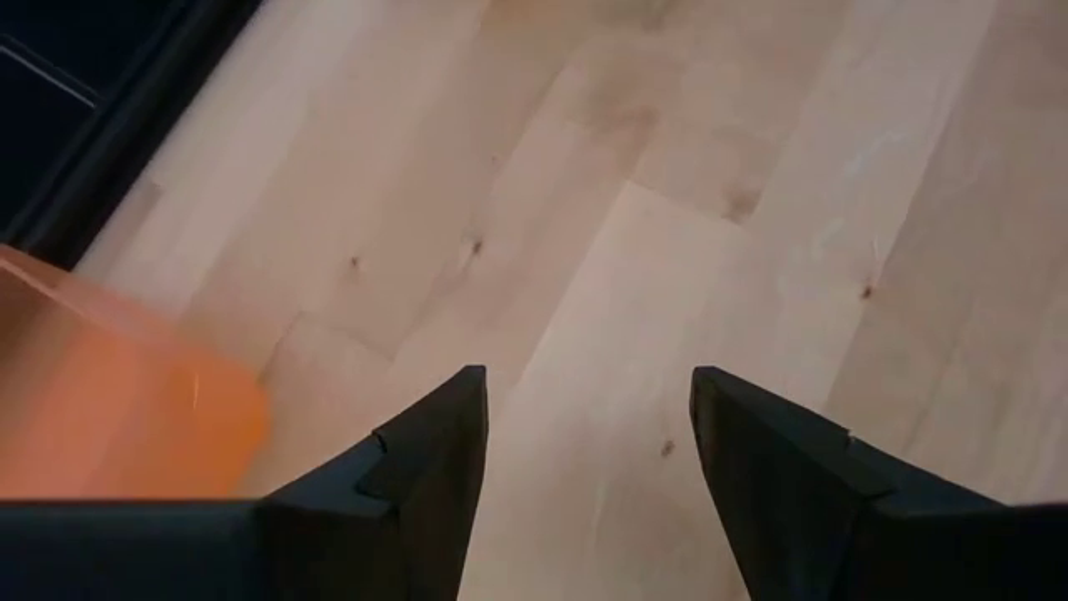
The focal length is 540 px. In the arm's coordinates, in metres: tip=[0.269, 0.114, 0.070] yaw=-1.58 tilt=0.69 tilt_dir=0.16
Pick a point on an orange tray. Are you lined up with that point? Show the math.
Orange tray: pixel (117, 393)
Spot straight below the gripper: (602, 436)
Gap right in the image ≈ -0.200 m
Gap up in the image ≈ 0.021 m
Image right, in the arm's axes = (cos(yaw), sin(yaw)) = (cos(-1.58), sin(-1.58)) = (-0.009, -1.000)
Image up, in the arm's axes = (-sin(yaw), cos(yaw)) = (1.000, -0.009)
Move = gap right × image right + gap up × image up = -0.200 × (-0.009, -1.000) + 0.021 × (1.000, -0.009) = (0.023, 0.200) m
Target = tip + move = (0.269, 0.114) + (0.023, 0.200) = (0.292, 0.314) m
Length of the move = √(0.023² + 0.200²) = 0.201 m
Lined up (within 0.02 m)? 0.201 ≥ 0.02, so no
